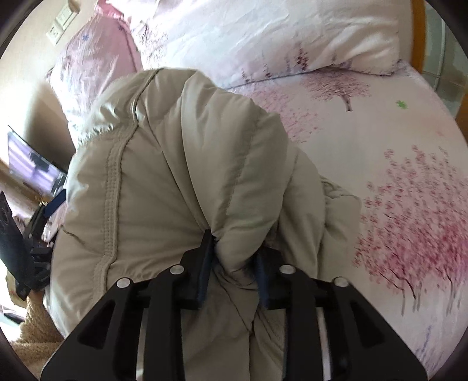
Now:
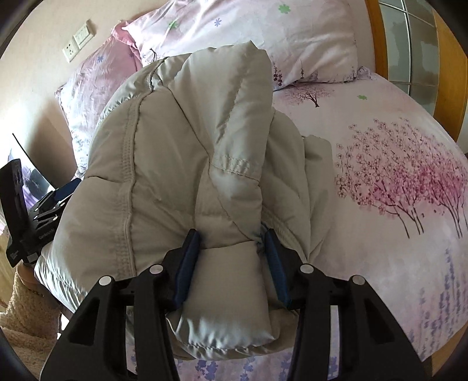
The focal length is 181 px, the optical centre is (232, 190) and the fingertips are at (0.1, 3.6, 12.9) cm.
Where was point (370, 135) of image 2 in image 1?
[406, 171]
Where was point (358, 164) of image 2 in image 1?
[385, 217]
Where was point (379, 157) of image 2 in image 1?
[409, 210]
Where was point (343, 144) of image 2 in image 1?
[374, 183]
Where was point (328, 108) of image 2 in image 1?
[361, 115]
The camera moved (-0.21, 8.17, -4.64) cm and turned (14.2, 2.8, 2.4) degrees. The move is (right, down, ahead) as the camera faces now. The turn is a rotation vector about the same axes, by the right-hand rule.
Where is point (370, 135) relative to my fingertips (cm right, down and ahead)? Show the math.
Same point in image 1: (406, 171)
Lens distortion: too large to triangulate
Depth: about 19.0 cm
Right of the camera: about 19.4 cm
Down from the camera: about -7.7 cm
Offset = (right, down, depth) - fingertips = (19.4, -7.7, 19.0) - (0.1, 3.6, 12.9) = (19.3, -11.3, 6.1) cm
Between the fingers? no
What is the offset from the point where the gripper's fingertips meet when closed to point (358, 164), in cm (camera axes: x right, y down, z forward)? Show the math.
Same point in image 1: (385, 217)
Lens distortion: too large to triangulate
Depth: about 17.2 cm
Right of the camera: about 14.7 cm
Down from the camera: about -3.0 cm
Offset = (right, down, depth) - fingertips = (14.7, -3.0, 17.2) - (0.1, 3.6, 12.9) = (14.6, -6.6, 4.3) cm
Between the fingers? no
